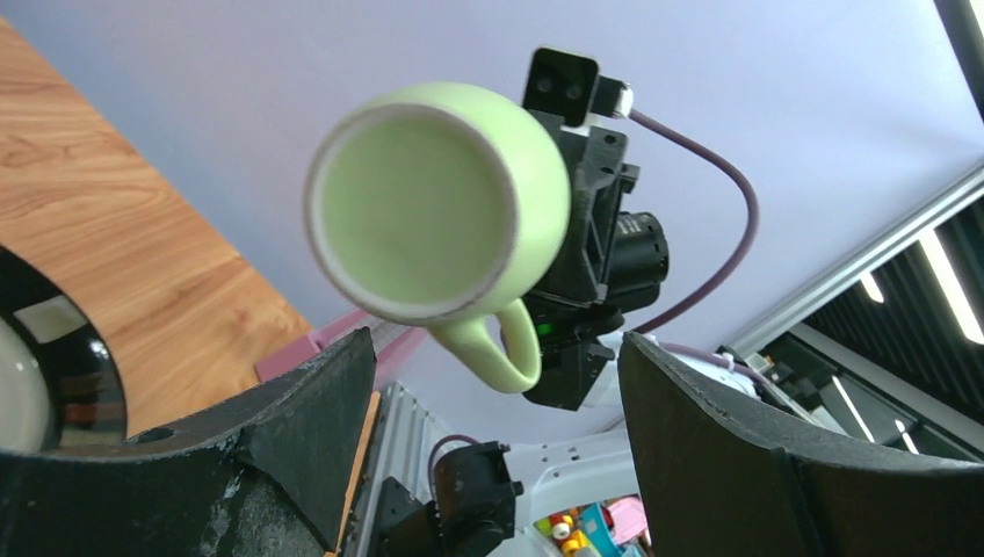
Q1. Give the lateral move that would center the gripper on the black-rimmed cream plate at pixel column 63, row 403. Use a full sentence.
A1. For the fingers to line up with the black-rimmed cream plate, the hand should shift 23.6 cm to the left.

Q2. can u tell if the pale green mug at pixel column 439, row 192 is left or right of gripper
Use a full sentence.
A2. For alignment with the pale green mug, the direction of travel is left.

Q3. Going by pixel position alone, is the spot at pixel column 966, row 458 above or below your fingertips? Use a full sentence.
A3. The spot at pixel column 966, row 458 appears below the fingertips in the photo.

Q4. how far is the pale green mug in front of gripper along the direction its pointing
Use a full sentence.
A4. In the gripper's forward direction, the gap from the tips to the pale green mug measures 1.5 cm.

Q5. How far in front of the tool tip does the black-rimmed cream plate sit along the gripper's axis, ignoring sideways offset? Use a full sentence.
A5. The approach-axis offset between the TCP and the black-rimmed cream plate is 3.7 cm.

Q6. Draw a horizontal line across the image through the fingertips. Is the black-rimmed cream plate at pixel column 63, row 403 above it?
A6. No.

